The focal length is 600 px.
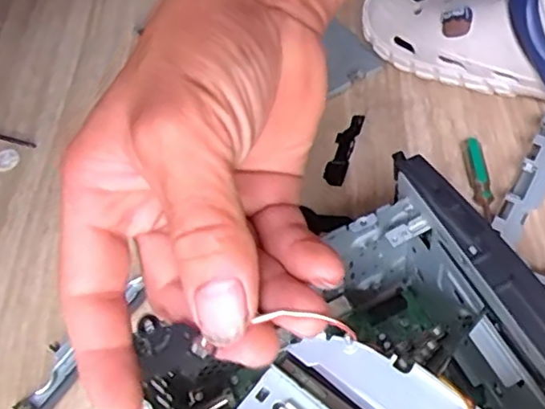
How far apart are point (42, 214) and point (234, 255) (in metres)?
0.33

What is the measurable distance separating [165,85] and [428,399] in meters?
0.13

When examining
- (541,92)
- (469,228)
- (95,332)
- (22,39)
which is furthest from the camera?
(22,39)

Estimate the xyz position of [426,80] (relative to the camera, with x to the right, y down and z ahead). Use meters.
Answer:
(0.129, -0.103, 0.489)

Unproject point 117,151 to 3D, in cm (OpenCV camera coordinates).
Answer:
(-5.0, -1.7, 19.8)

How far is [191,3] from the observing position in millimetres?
203

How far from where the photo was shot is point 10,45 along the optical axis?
1.925 ft

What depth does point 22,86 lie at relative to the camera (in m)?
0.55

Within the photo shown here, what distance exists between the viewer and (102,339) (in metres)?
0.20

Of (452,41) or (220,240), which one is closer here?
(220,240)

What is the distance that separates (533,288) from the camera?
248 mm

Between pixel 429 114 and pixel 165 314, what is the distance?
331mm

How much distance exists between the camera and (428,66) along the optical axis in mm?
476

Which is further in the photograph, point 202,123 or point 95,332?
point 95,332

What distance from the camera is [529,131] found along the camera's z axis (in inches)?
17.84

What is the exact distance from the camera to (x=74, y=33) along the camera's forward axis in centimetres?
58.9

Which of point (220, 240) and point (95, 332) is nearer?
point (220, 240)

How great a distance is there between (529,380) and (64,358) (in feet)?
0.91

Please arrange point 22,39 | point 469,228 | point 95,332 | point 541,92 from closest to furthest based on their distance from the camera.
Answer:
point 95,332 → point 469,228 → point 541,92 → point 22,39

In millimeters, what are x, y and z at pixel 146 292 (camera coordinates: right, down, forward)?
(-45, 31, 216)

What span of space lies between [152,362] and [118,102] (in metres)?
0.09

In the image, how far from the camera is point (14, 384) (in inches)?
15.24

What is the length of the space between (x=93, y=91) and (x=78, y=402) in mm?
282
